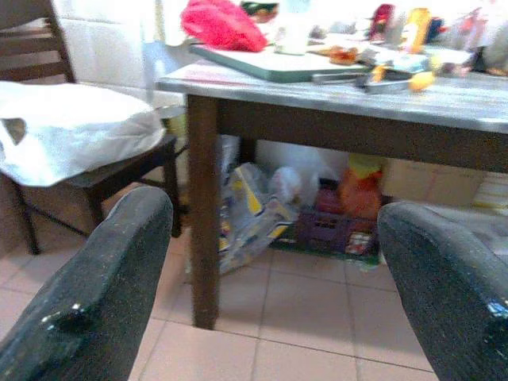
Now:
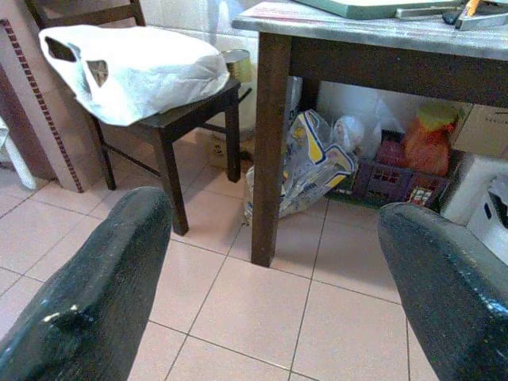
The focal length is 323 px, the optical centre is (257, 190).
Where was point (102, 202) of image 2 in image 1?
[22, 271]
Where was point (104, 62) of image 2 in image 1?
[21, 119]
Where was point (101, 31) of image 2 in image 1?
[23, 88]
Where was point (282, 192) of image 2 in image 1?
[224, 246]
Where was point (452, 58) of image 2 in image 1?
[365, 118]
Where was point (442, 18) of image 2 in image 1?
[353, 83]
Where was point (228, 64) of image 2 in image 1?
[164, 120]
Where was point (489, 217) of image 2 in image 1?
hidden
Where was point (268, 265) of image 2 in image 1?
[212, 327]
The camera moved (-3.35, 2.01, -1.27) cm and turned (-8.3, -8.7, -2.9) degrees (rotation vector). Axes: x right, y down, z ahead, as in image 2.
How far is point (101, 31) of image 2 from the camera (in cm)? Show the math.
Match in image 1: (23, 88)
Lens distortion: small
With the camera's turn undone = (23, 88) rotated by (8.3, 8.7, 2.9) degrees = (86, 36)
Parallax in x = 86 - 101 = -15 px
Pixels from centre = 86 - 257 = -171 px
Depth = (focal length * move right - pixels from centre * move ahead) / parallax = (323 * (-3.35) - (-171) * (-1.27)) / (-15) = (-1082.05 - 217.17) / (-15) = -1299.22 / (-15) = 86.6 cm
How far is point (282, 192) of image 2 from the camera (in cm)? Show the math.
Match in image 1: (224, 246)
Lens distortion: small
With the camera's turn undone = (224, 246) rotated by (8.3, 8.7, 2.9) degrees = (272, 198)
Parallax in x = 272 - 282 = -10 px
Pixels from centre = 272 - 257 = 15 px
Depth = (focal length * move right - pixels from centre * move ahead) / parallax = (323 * (-3.35) - 15 * (-1.27)) / (-10) = (-1082.05 - (-19.05)) / (-10) = -1063 / (-10) = 106.3 cm
